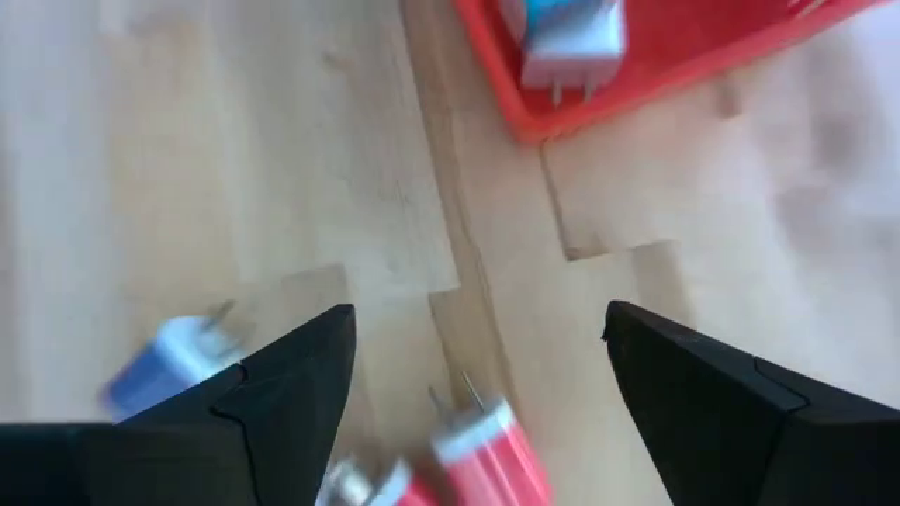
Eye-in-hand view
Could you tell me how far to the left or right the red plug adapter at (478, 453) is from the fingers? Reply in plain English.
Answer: 1 millimetre to the left, roughly.
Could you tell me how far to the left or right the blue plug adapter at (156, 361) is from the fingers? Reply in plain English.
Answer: 111 millimetres to the left, roughly.
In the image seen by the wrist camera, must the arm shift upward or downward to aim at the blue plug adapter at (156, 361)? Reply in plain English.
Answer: Move the hand down.
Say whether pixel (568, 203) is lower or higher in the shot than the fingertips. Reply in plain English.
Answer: In the shot, pixel (568, 203) appears higher than the fingertips.
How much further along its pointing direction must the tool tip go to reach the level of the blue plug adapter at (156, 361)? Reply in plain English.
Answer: That'd be 37 millimetres.
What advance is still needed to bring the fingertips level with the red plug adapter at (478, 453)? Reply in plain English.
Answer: Roughly 20 millimetres.
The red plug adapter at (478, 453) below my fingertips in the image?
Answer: Yes.
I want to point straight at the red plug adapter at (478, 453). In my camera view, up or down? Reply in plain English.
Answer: Down, toward the red plug adapter at (478, 453).
